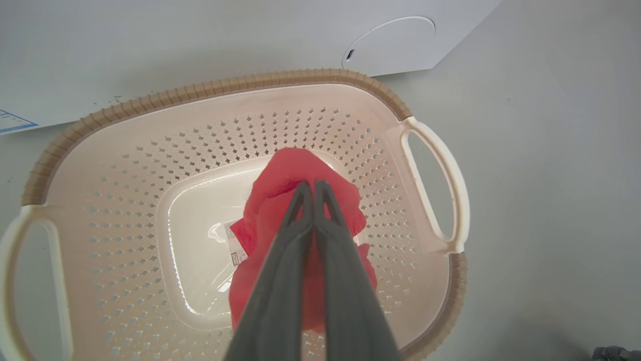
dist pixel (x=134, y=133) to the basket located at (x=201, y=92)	7 centimetres
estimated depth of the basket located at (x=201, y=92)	20 centimetres
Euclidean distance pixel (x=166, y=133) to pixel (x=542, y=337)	58 centimetres
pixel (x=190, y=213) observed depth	32 centimetres
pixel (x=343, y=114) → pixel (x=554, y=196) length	41 centimetres
